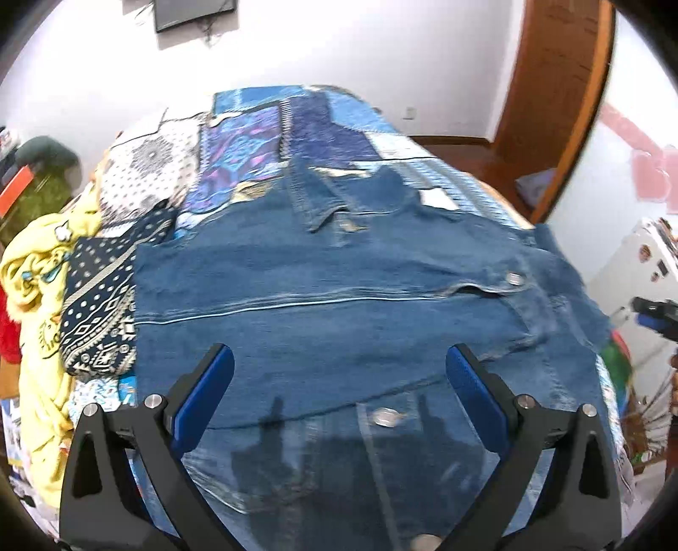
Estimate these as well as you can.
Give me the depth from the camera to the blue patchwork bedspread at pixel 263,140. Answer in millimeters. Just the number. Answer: 432
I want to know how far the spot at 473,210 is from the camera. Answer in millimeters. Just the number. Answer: 352
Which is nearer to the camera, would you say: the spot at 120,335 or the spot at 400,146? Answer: spot at 120,335
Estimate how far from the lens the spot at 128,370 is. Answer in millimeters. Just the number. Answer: 211
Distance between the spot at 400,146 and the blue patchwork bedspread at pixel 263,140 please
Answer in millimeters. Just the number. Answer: 308
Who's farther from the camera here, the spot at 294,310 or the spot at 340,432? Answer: spot at 294,310
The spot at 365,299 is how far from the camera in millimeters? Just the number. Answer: 235
